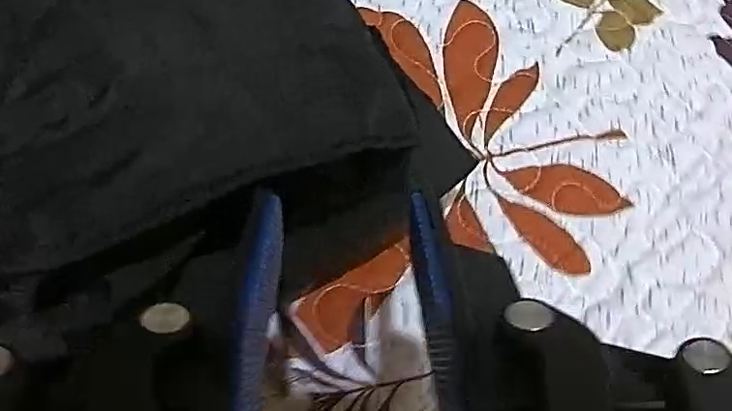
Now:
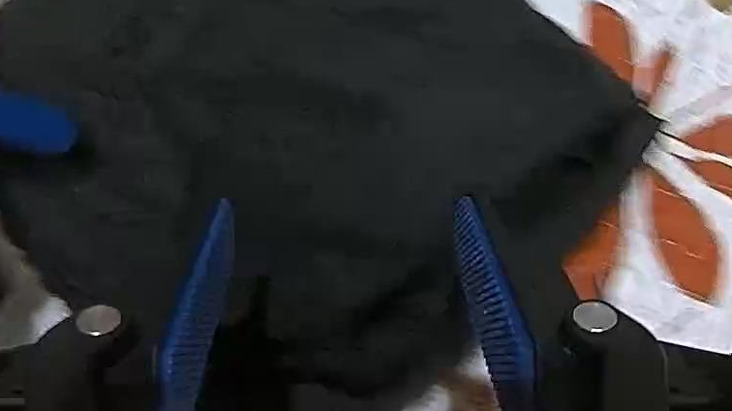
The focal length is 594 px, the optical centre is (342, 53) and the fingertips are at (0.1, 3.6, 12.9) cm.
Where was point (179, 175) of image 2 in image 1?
out of view
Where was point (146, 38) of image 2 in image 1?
out of view
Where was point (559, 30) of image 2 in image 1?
[393, 30]
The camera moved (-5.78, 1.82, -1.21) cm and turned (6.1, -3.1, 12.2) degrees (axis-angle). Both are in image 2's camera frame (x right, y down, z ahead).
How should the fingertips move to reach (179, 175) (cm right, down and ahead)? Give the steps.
In image 1: out of view, so can't triangulate
Estimated depth ≈ 19.9 cm
Right of the camera ≈ -5.7 cm
Down from the camera ≈ 4.3 cm
Offset = (right, down, depth) − fingertips = (-5.7, 4.3, 19.9) − (0.1, 3.6, 12.9) = (-5.8, 0.7, 7.0) cm
Between the fingers? no
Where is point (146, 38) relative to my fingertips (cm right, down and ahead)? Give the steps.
In image 1: out of view, so can't triangulate
Estimated depth ≈ 23.9 cm
Right of the camera ≈ -8.2 cm
Down from the camera ≈ -0.6 cm
Offset = (right, down, depth) − fingertips = (-8.2, -0.6, 23.9) − (0.1, 3.6, 12.9) = (-8.3, -4.2, 11.0) cm
Between the fingers? no
